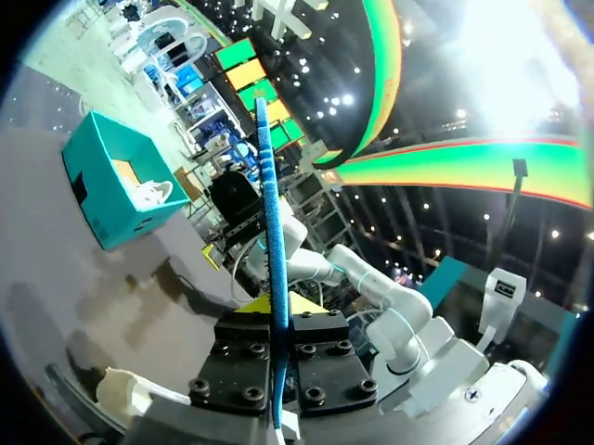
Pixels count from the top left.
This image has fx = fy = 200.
Operator: Can you tell how far the spot at pixel (x=447, y=159) is from the camera? Report lengths in m. No need to be exact. Reply in plain English.
Robot: About 3.0 metres.
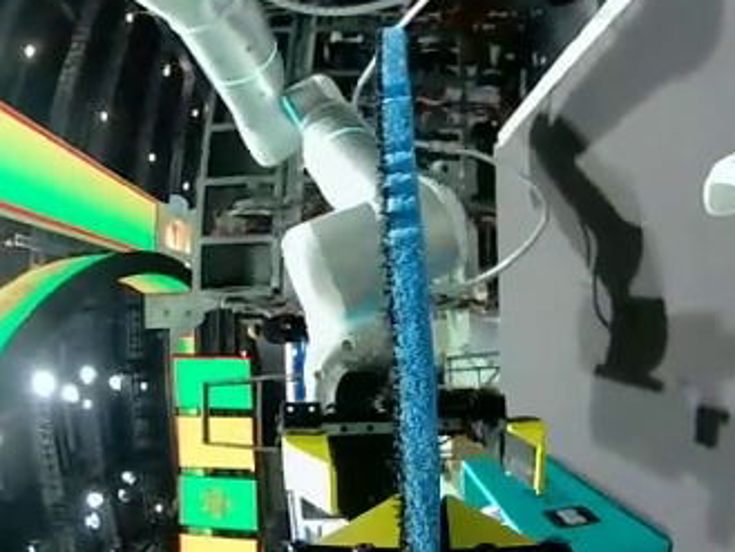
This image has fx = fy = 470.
Operator: Can you tell how far the spot at pixel (x=193, y=394) is from the camera? Report lengths in m. No need to be exact. Reply in plain English.
Robot: About 6.1 metres.
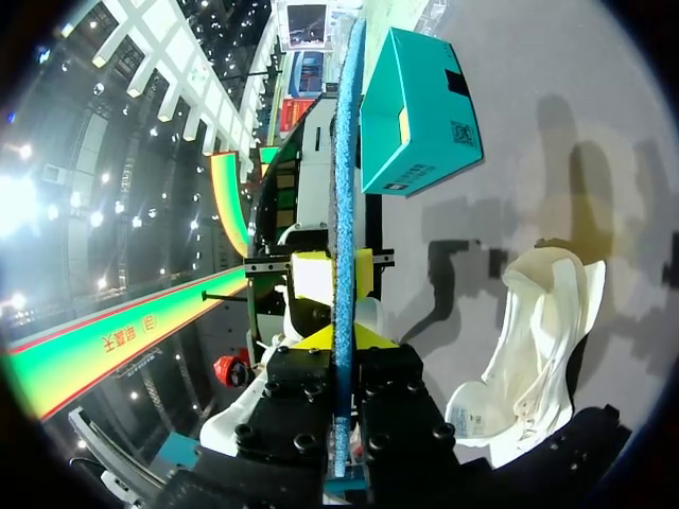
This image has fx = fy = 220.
Operator: Can you tell how far the spot at pixel (x=529, y=160) is from the camera? Report lengths in m. No need to be exact. Reply in plain English.
Robot: About 0.2 metres.
